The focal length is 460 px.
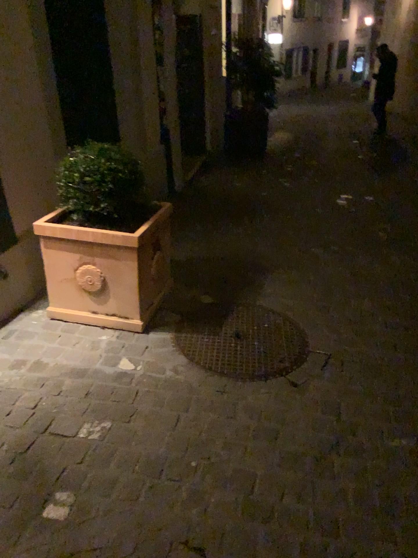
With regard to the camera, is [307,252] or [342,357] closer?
[342,357]

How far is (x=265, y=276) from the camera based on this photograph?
3.09 meters

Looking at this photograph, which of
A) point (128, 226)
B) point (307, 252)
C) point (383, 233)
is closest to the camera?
point (128, 226)

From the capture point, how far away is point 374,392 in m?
2.04

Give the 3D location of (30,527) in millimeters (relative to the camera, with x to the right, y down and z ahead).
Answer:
(-554, 793, 1434)

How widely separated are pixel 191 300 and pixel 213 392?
834 mm

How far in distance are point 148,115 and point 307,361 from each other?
9.39 feet

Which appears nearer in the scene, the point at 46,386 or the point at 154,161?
the point at 46,386

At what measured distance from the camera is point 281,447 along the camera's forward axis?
5.72 ft

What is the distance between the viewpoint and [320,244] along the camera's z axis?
364 cm

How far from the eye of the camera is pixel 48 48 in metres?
2.70

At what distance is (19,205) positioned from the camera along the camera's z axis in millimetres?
2580

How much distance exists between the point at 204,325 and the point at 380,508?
1295 millimetres

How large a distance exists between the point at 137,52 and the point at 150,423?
10.8 ft

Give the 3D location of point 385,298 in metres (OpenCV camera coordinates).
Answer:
(1.09, 0.16, 2.82)

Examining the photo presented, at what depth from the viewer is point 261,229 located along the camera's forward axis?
156 inches

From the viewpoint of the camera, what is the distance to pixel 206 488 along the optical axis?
1573 mm

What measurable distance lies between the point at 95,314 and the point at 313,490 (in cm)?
141

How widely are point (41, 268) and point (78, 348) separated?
2.03ft

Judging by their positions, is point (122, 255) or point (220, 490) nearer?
point (220, 490)

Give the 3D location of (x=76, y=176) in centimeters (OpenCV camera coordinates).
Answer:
(-65, -47, 225)

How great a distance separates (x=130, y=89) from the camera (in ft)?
13.2

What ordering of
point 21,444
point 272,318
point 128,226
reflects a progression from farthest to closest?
point 272,318
point 128,226
point 21,444
